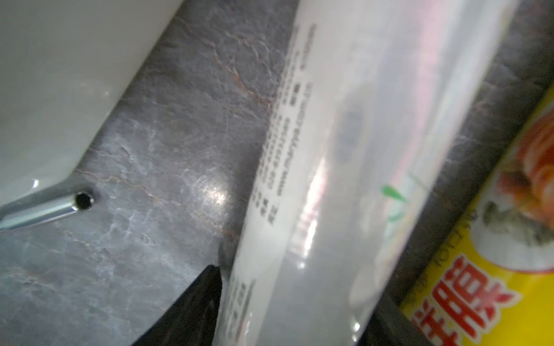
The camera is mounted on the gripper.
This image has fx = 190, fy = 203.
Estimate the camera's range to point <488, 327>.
It's roughly 6.7 cm from the lens.
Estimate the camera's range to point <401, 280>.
It's roughly 10.1 cm from the lens.
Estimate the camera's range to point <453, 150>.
It's roughly 8.5 cm from the lens.
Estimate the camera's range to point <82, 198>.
It's roughly 8.8 cm from the lens.
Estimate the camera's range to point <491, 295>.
It's roughly 6.7 cm from the lens.
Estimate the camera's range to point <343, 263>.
It's roughly 5.1 cm from the lens.
